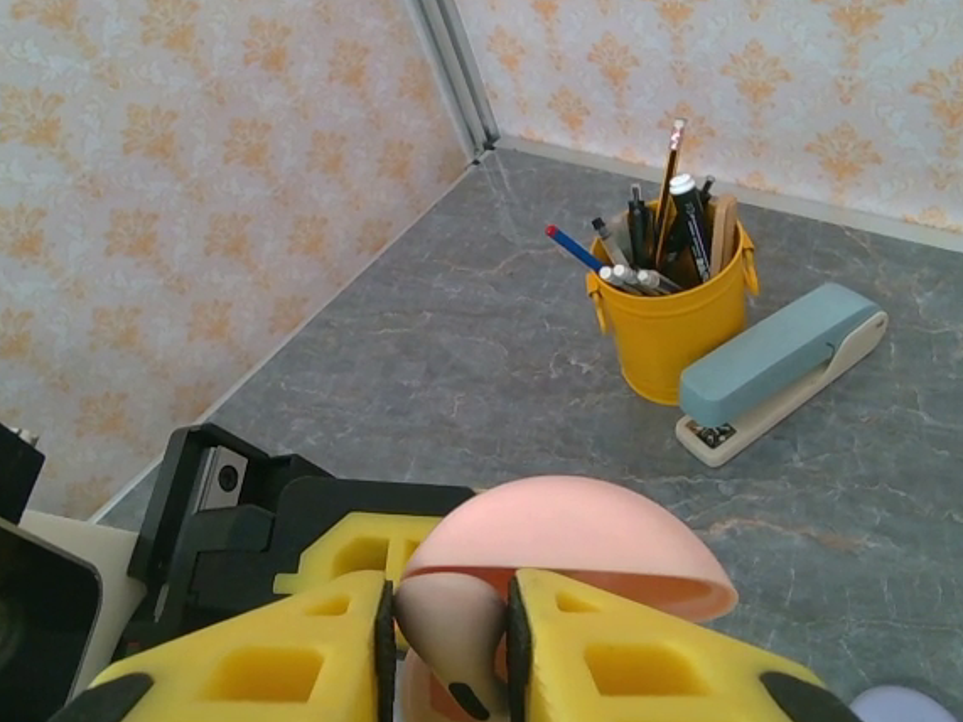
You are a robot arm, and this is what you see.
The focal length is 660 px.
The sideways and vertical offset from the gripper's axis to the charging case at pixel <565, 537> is 0.015m right and 0.010m up.
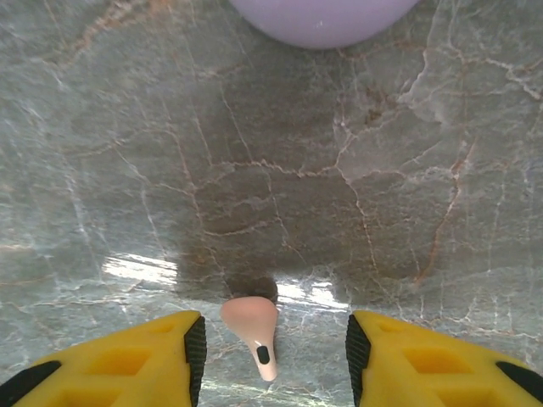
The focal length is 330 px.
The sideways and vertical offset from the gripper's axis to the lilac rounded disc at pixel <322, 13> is 0.009m right and 0.077m up.
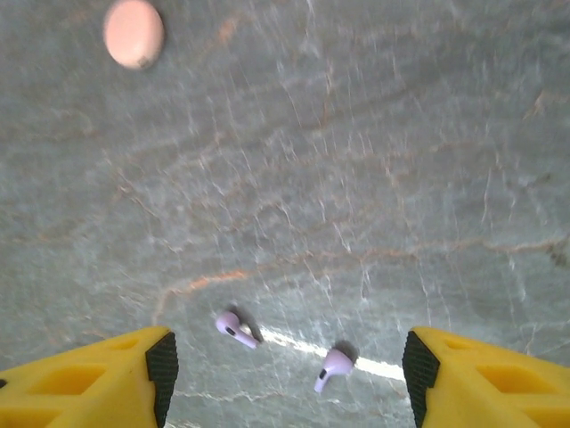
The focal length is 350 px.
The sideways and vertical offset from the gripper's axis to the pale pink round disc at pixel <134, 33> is 0.112m left and 0.079m up.
